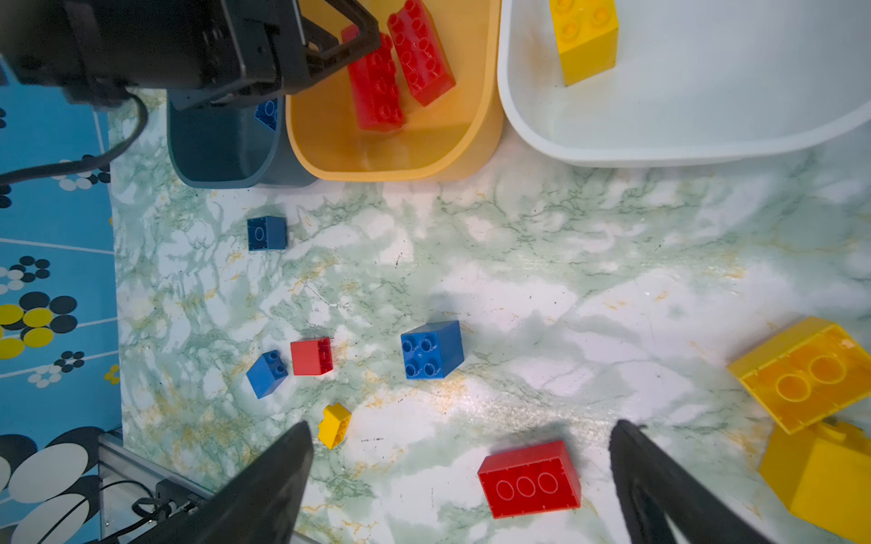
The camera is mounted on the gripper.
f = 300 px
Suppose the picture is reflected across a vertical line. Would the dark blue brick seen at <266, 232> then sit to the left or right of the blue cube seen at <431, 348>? Right.
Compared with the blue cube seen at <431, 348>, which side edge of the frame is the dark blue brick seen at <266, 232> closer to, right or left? Left.
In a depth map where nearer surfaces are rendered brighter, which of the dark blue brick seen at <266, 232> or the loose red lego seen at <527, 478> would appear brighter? The loose red lego.
